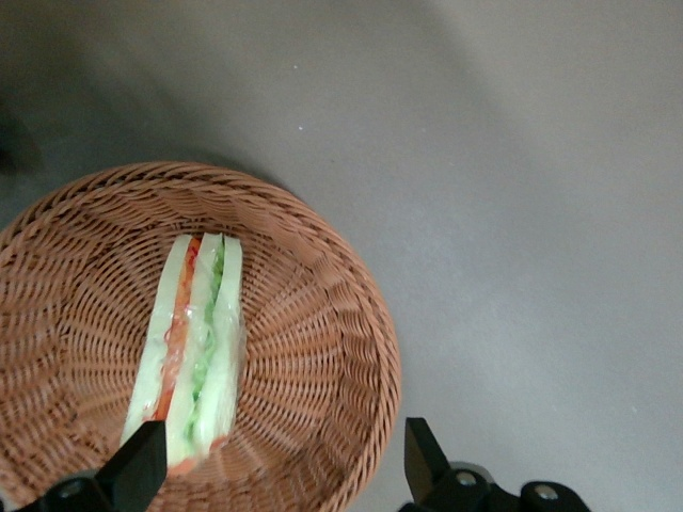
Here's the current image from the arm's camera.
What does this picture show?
A wrapped sandwich with white bread and green and orange-red fillings lies in a round brown wicker basket on a plain grey surface, with two black gripper fingers at the bottom edge.
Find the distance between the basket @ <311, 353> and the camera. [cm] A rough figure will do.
approx. 32 cm
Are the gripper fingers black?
Yes, they are black.
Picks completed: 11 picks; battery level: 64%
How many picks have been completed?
11 picks
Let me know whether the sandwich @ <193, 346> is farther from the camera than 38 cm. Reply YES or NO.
NO
